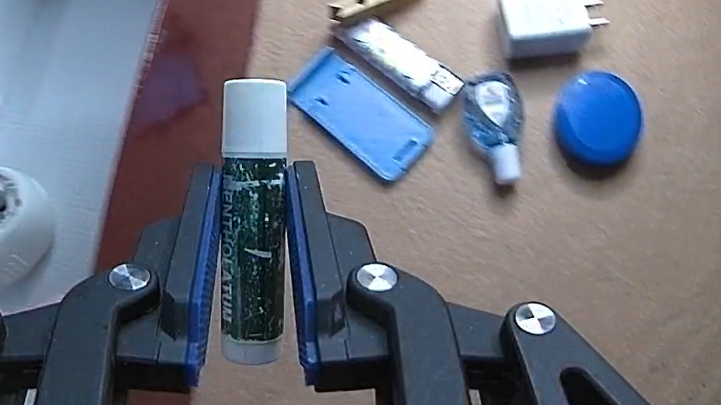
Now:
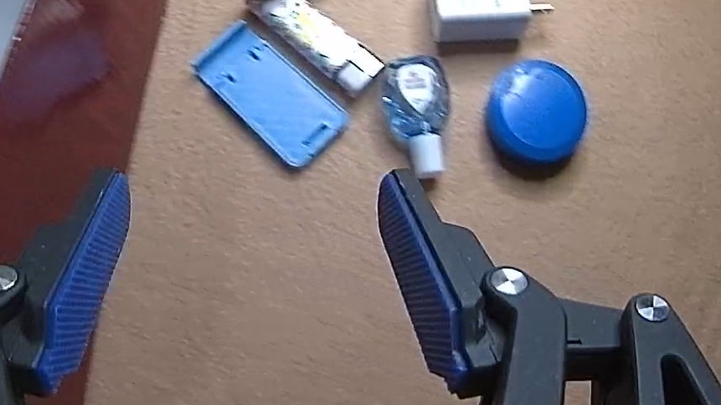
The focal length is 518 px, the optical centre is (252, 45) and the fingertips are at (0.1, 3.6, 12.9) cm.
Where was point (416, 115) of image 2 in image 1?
[494, 128]
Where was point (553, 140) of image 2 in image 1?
[614, 143]
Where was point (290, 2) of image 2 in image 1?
[373, 27]
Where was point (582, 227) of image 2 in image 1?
[641, 220]
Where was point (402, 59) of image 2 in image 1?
[479, 77]
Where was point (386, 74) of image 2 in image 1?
[465, 92]
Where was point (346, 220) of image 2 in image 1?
[437, 226]
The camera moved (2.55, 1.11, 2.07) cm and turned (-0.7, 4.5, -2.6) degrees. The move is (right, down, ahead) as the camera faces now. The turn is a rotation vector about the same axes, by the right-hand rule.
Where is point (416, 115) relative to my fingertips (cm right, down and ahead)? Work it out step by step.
Match in image 1: (494, 128)
Lens distortion: too large to triangulate
Depth ≈ 21.8 cm
Right of the camera ≈ 7.2 cm
Down from the camera ≈ 3.1 cm
Offset = (right, down, depth) - fingertips = (7.2, 3.1, 21.8) - (0.1, 3.6, 12.9) = (7.1, -0.5, 8.9) cm
Would closing now pinch that exact spot? no
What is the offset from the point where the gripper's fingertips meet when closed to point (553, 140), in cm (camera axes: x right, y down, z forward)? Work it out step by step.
Match in image 1: (614, 143)
Lens distortion: too large to triangulate
Depth ≈ 19.8 cm
Right of the camera ≈ 13.3 cm
Down from the camera ≈ 4.2 cm
Offset = (right, down, depth) - fingertips = (13.3, 4.2, 19.8) - (0.1, 3.6, 12.9) = (13.2, 0.6, 6.9) cm
Would closing now pinch that exact spot? no
